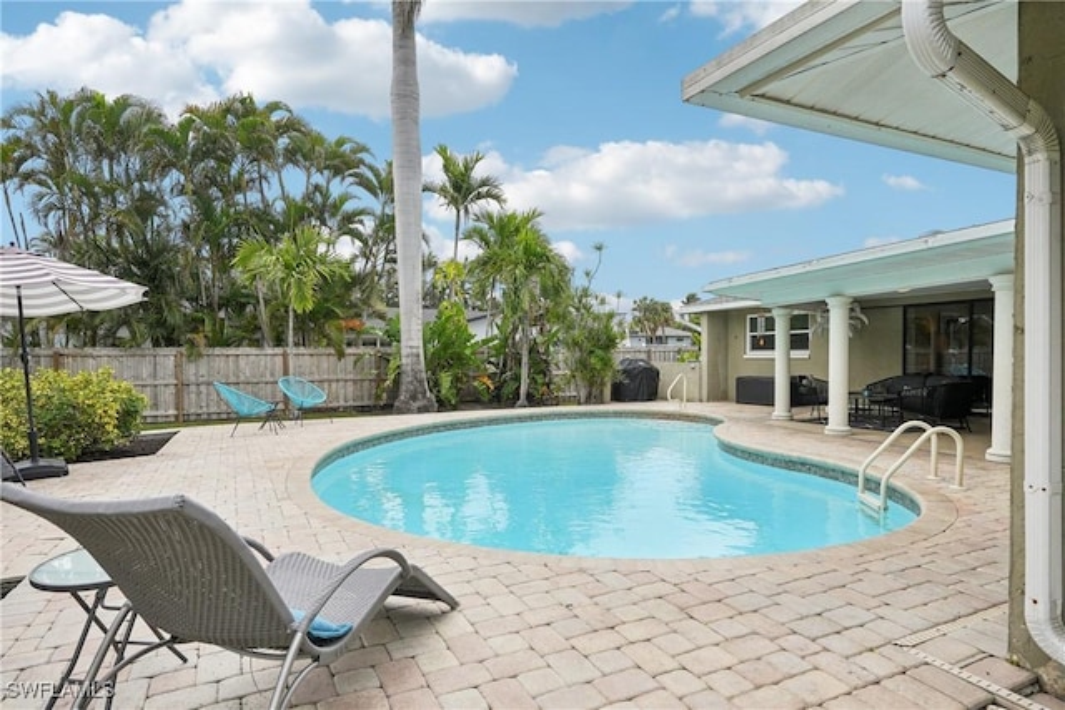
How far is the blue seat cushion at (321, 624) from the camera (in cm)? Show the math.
Opposite edges: (290, 611), (351, 627)
Actual size ~ 26.1 cm
Size in pixels = sqrt((351 - 290)**2 + (627 - 611)**2) = 63 px
Focal length ~ 620 px
Distance from the camera = focal length * actual size / size in pixels = 620 * 26.1 / 63 = 256.9 cm
